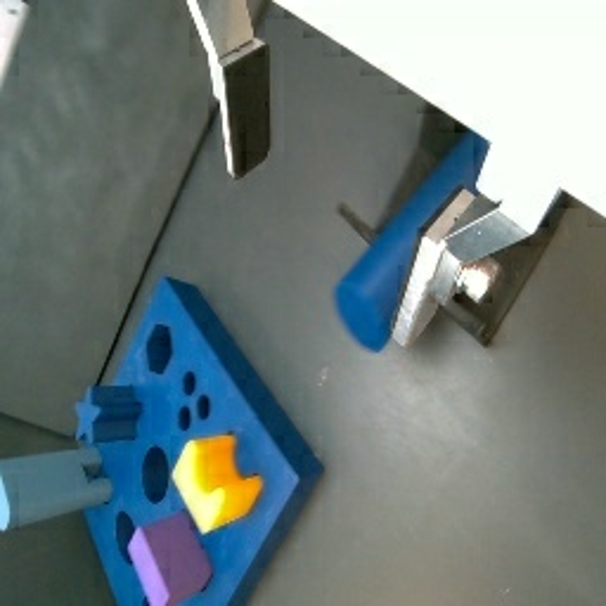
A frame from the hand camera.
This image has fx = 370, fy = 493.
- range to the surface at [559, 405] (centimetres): 26.0
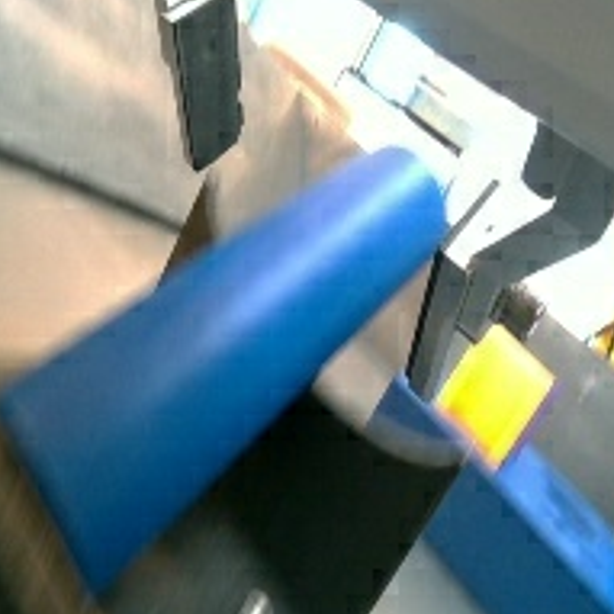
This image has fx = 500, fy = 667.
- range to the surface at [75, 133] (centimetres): 32.7
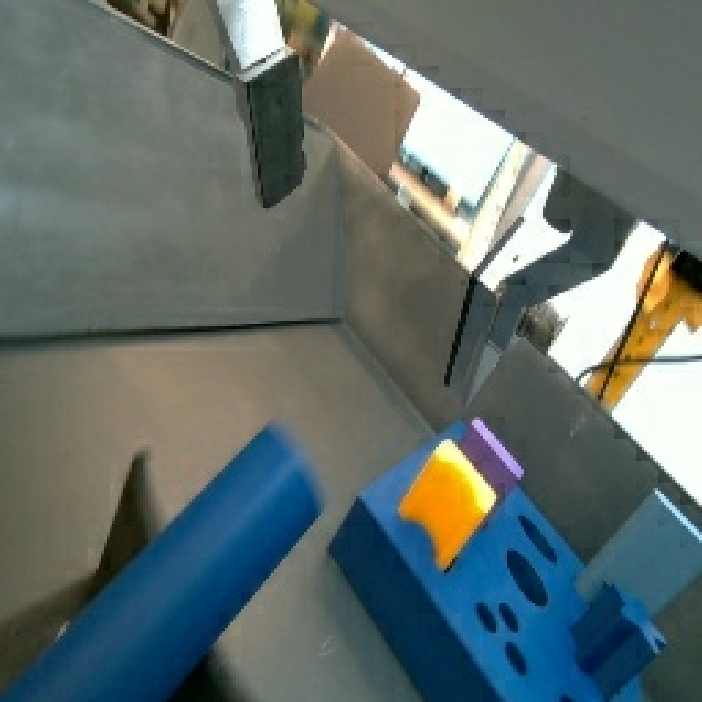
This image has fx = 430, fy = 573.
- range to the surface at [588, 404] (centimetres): 49.3
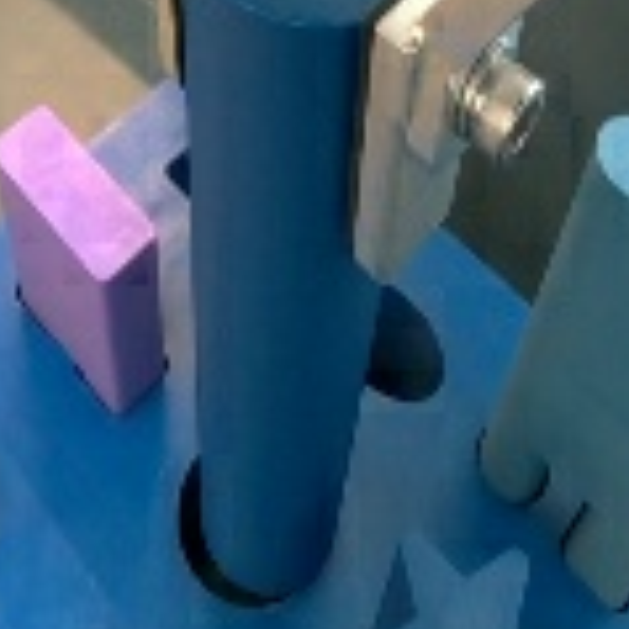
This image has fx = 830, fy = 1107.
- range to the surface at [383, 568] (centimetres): 24.1
